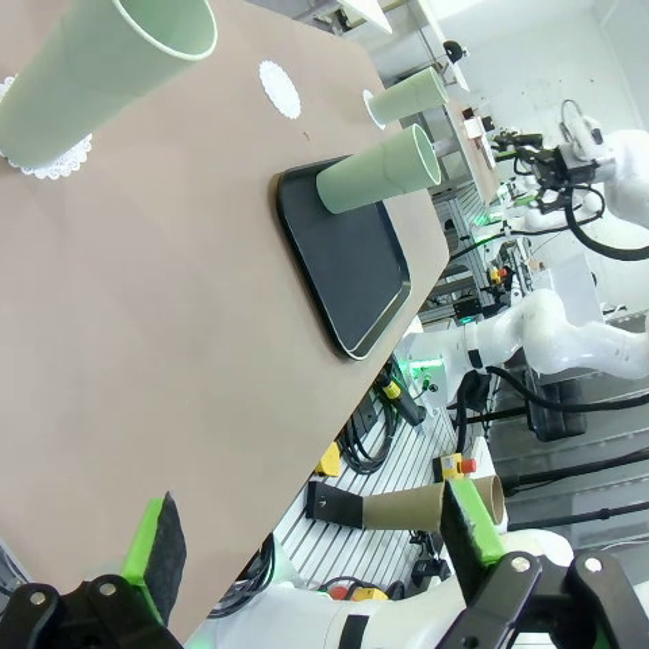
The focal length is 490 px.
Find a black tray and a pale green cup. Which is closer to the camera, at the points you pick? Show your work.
Black tray: at (350, 256), depth: about 70.8 cm
Pale green cup: at (399, 165), depth: about 58.2 cm
Comparison: 58.2 < 70.8
Closer to the camera: pale green cup
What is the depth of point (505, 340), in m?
1.069
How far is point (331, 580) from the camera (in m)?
0.715
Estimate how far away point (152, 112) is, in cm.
42.2
